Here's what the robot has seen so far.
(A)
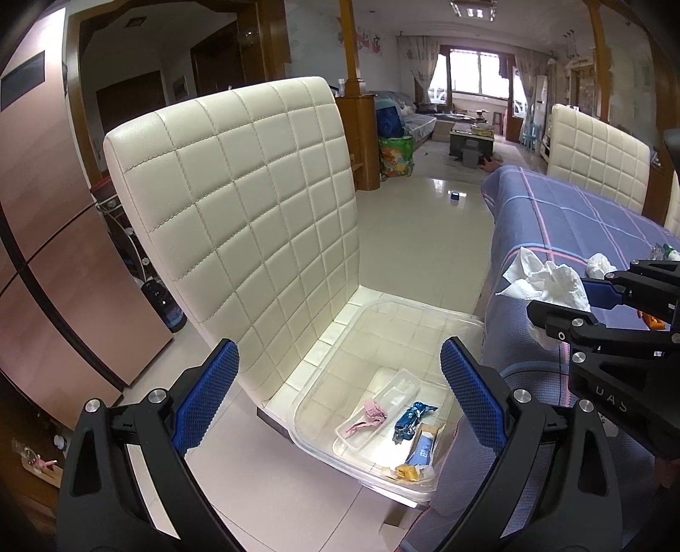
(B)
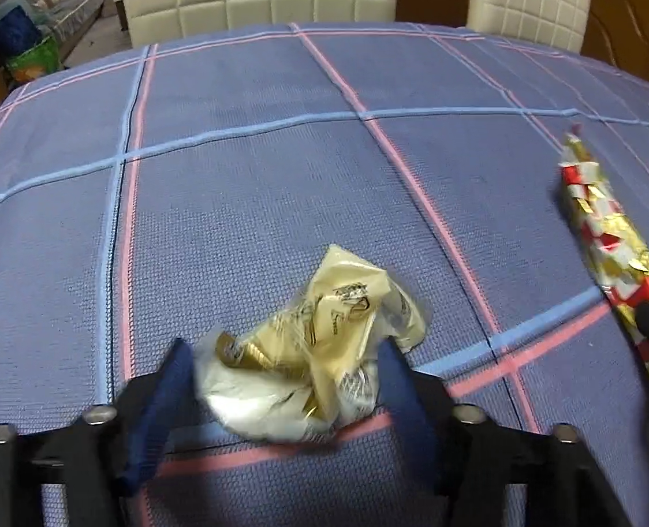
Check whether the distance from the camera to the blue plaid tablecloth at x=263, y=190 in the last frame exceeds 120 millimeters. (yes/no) Yes
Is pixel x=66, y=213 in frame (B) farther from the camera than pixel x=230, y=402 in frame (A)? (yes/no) No
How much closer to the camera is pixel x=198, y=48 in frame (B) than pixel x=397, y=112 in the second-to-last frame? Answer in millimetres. 2006 millimeters
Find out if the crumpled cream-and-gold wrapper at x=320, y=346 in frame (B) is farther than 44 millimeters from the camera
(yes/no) Yes
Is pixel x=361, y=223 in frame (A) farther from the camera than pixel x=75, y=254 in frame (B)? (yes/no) Yes
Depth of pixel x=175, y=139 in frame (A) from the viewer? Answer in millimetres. 212 millimeters
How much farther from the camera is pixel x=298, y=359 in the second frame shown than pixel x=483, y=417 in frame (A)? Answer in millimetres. 29 millimeters
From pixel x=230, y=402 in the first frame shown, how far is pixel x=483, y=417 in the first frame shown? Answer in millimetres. 1068 millimeters
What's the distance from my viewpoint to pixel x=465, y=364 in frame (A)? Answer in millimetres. 84 millimeters
